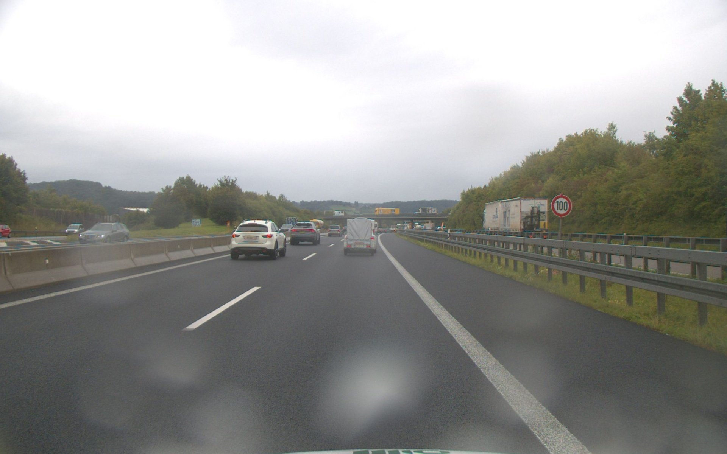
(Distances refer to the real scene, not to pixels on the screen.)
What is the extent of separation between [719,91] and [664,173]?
250 inches

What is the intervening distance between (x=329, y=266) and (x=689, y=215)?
30.4 metres

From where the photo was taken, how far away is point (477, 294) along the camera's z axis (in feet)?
45.7

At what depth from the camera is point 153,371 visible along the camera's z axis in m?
6.46

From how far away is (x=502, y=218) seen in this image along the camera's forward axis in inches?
2515

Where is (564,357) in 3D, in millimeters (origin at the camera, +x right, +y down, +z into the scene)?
(2317, 1521, 7269)

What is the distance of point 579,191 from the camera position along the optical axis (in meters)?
66.3

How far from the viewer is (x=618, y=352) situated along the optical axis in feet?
24.7

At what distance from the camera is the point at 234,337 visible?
8293 millimetres

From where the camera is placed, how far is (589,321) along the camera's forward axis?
10.0m

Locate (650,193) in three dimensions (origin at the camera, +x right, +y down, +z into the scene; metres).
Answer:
(21.58, -2.15, 46.98)

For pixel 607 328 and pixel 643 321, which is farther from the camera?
pixel 643 321

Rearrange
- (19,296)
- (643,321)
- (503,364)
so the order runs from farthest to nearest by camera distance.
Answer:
(19,296) → (643,321) → (503,364)

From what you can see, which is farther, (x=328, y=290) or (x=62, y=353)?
(x=328, y=290)

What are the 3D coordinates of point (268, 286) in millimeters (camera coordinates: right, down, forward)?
(-2509, 1511, 15208)

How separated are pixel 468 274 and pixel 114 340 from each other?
13.2 m

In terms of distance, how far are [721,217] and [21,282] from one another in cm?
3912

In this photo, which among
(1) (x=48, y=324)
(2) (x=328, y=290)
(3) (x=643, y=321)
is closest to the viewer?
(1) (x=48, y=324)

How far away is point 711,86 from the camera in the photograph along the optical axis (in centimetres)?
5034

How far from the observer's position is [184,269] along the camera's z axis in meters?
20.0

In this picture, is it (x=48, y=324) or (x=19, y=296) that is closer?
(x=48, y=324)

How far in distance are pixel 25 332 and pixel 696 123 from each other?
171ft

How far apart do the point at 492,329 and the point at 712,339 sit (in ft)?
9.73
